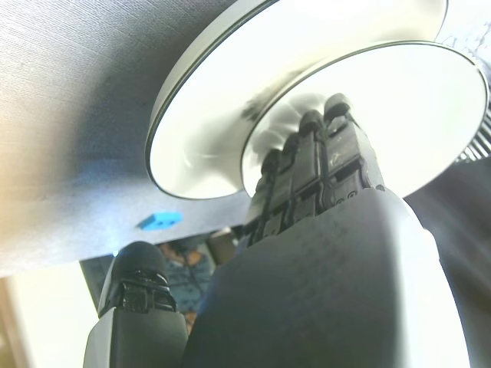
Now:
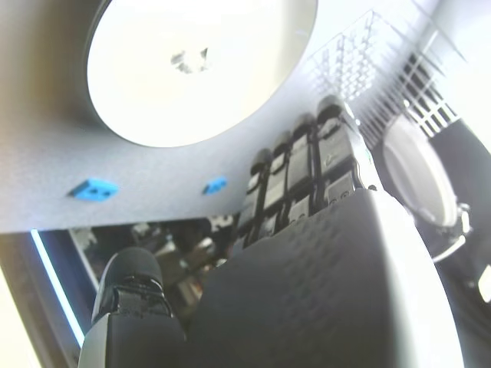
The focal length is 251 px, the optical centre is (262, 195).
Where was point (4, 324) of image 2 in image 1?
[84, 321]
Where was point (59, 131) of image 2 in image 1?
[125, 185]
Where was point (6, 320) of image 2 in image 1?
[85, 317]
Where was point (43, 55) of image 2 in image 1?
[103, 128]
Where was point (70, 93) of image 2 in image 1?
[134, 155]
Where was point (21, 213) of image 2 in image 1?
[94, 245]
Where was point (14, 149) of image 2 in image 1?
[83, 205]
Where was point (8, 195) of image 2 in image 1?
[81, 236]
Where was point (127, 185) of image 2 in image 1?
[191, 210]
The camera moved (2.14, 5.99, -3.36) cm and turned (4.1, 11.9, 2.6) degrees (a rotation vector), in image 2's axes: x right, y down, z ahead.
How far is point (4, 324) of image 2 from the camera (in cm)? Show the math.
Match in image 1: (84, 321)
Lens distortion: too large to triangulate
Estimated depth ≈ 37.4 cm
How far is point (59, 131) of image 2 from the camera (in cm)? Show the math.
Match in image 1: (125, 185)
Lens distortion: small
Corrected for the turn = (125, 185) rotated by (-4.1, -11.9, -2.6) degrees = (47, 211)
Shift in y = 211 − 131 = 80 px
Pixels from centre = 211 − 195 = 16 px
Depth = (focal length × move down − pixels from centre × move ahead) / shift = (251 × 5.99 − 16 × (-3.36)) / 80 = (1503.49 − (-53.76)) / 80 = 1557.25 / 80 = 19.5 cm
